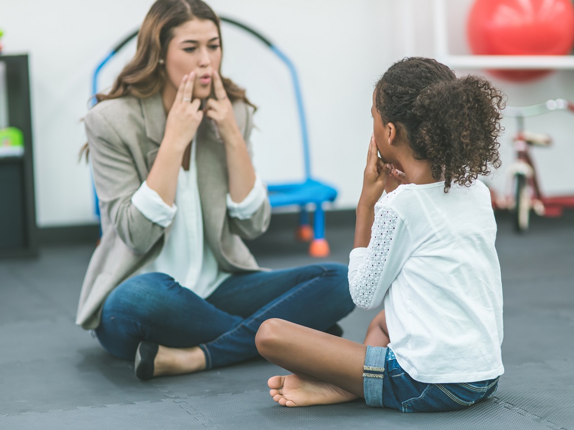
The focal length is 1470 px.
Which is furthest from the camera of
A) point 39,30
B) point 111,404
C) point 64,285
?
point 39,30

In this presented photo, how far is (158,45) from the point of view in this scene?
3.47 m

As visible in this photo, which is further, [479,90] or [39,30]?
[39,30]

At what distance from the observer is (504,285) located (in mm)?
5364

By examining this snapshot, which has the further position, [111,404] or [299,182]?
[299,182]

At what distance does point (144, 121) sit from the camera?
11.5ft

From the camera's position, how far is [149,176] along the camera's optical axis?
10.9 feet

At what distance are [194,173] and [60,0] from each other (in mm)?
3924

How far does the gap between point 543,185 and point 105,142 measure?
5881 millimetres

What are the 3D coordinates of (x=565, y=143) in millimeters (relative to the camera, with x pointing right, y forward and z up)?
(1702, 8947, 439)

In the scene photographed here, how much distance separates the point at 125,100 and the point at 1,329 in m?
1.09

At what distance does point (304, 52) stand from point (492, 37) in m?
1.11

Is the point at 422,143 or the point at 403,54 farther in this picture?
the point at 403,54

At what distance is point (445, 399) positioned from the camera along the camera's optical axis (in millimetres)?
2669

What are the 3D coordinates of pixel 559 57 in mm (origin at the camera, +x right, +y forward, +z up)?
(1388, 7472, 803)

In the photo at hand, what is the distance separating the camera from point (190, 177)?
359 cm

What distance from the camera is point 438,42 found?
23.8 ft

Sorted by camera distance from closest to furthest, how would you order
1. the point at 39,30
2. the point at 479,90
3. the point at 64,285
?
the point at 479,90 < the point at 64,285 < the point at 39,30

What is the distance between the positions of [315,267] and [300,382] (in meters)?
0.68

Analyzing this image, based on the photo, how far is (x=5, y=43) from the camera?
23.5 ft

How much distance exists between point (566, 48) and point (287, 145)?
1606mm

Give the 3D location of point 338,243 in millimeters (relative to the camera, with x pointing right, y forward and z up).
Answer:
(257, 7253, -143)

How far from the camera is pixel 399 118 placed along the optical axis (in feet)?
8.49
